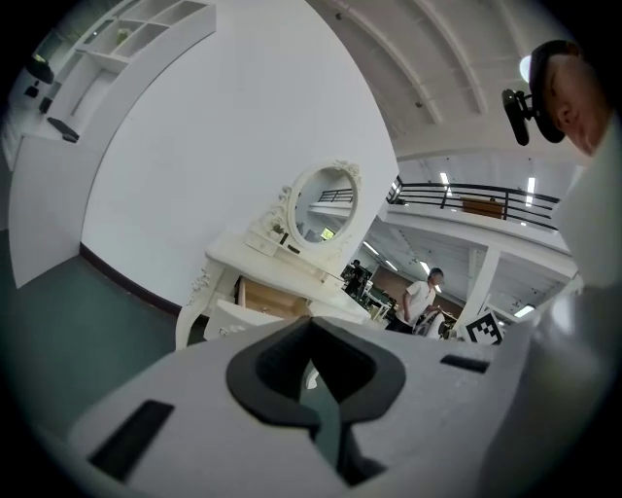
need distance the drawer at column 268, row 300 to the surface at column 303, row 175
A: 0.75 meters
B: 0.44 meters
A
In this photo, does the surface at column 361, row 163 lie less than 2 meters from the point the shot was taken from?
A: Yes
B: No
A
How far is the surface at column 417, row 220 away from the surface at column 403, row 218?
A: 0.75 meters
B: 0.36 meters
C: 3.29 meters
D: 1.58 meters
B
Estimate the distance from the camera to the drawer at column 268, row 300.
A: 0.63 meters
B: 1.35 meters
A
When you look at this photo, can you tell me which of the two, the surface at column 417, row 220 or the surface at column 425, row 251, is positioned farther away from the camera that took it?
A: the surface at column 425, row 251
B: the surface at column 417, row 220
A
